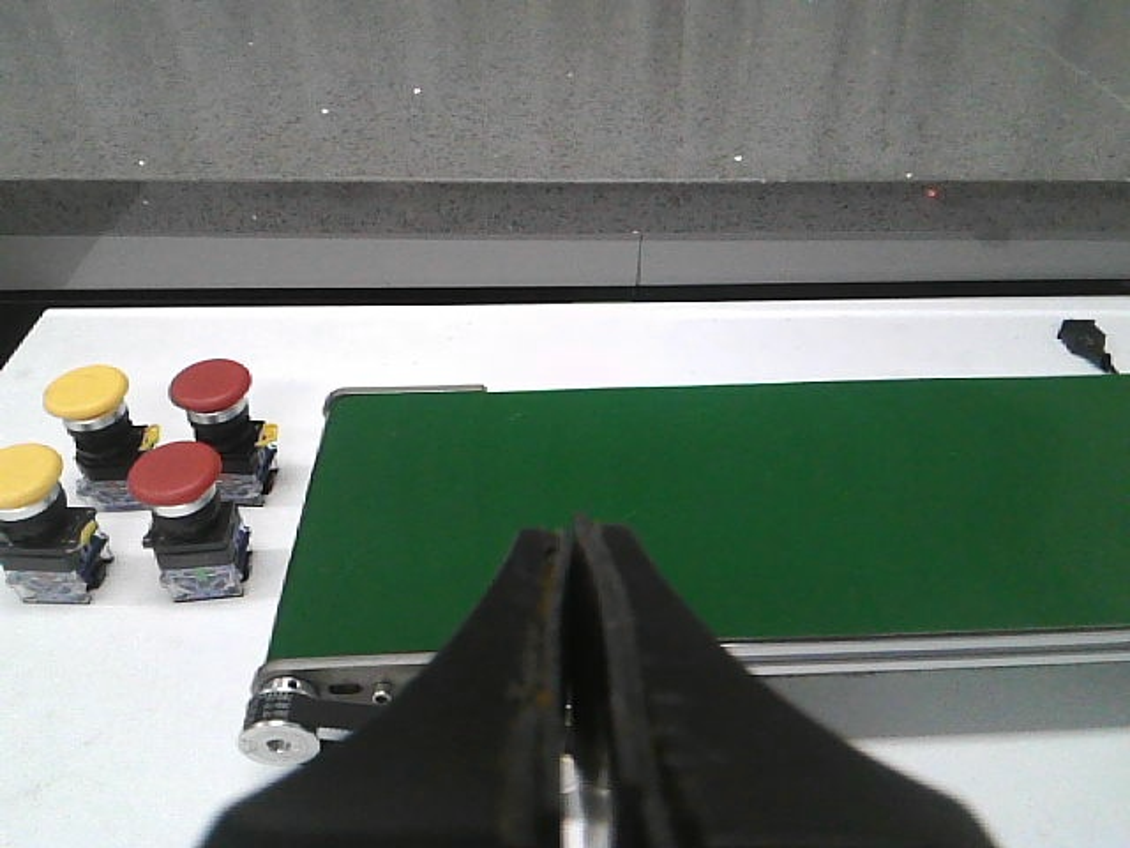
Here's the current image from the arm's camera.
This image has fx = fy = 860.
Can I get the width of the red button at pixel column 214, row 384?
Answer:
~3.7 cm.
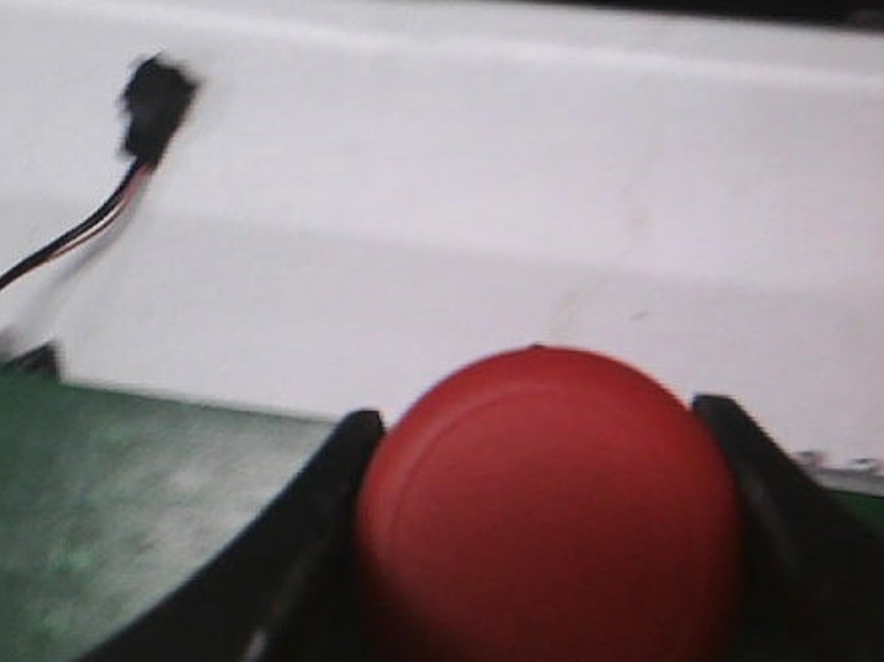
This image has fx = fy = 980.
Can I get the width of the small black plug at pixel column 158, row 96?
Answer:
~2.3 cm.
